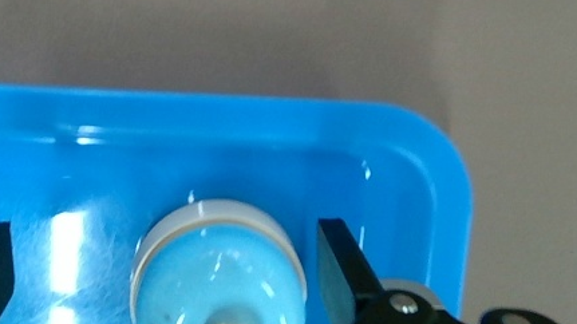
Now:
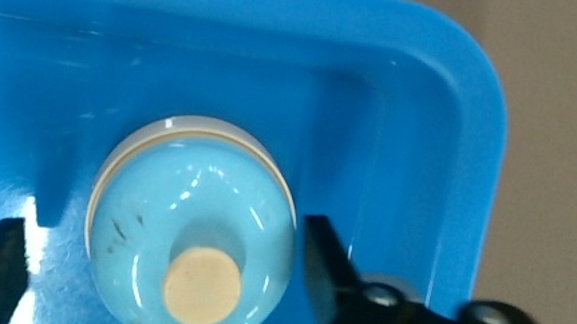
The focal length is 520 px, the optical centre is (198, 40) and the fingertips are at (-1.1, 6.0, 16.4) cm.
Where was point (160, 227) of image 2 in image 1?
[193, 309]
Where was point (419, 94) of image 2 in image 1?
[397, 170]
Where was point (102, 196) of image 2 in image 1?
[143, 279]
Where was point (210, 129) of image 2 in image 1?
[225, 212]
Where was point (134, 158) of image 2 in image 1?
[166, 246]
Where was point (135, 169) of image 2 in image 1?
[168, 257]
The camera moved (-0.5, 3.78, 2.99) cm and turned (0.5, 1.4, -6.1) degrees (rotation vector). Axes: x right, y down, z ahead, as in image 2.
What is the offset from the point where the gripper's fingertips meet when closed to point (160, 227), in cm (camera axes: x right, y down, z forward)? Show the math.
Match in image 1: (193, 309)
Lens distortion: small
With the camera's turn undone = (193, 309) rotated by (-0.5, -1.4, 6.1) degrees = (151, 312)
Parallax in y = 312 - 227 = 85 px
Pixels from centre = 312 - 40 = 272 px
Depth = (focal length * move down - pixels from centre * move ahead) / parallax = (520 * 3.78 - 272 * 2.99) / 85 = (1965.6 - 813.28) / 85 = 1152.32 / 85 = 13.6 cm
Right of the camera = (x - centre x) * depth / focal length = (160 - 198) * 13.6 / 520 = -1.0 cm
Down from the camera = (y - centre y) * depth / focal length = (227 - 40) * 13.6 / 520 = 4.9 cm
From the fingertips = (right, down, depth) - fingertips = (-1.0, 4.9, 13.6) - (-1.1, 6.0, 16.4) = (0.1, -1.1, -2.8) cm
Is that point where the fingertips would close? maybe
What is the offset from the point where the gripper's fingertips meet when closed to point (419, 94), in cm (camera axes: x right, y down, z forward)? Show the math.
Match in image 1: (397, 170)
Lens distortion: small
With the camera's turn undone = (397, 170) rotated by (-0.5, -1.4, 6.1) degrees = (368, 193)
Parallax in y = 193 - 94 = 99 px
Pixels from centre = 193 - 40 = 153 px
Depth = (focal length * move down - pixels from centre * move ahead) / parallax = (520 * 3.78 - 153 * 2.99) / 99 = (1965.6 - 457.47) / 99 = 1508.13 / 99 = 15.2 cm
Right of the camera = (x - centre x) * depth / focal length = (419 - 198) * 15.2 / 520 = 6.5 cm
Down from the camera = (y - centre y) * depth / focal length = (94 - 40) * 15.2 / 520 = 1.6 cm
From the fingertips = (right, down, depth) - fingertips = (6.5, 1.6, 15.2) - (-1.1, 6.0, 16.4) = (7.6, -4.4, -1.2) cm
Is that point where the fingertips would close? no
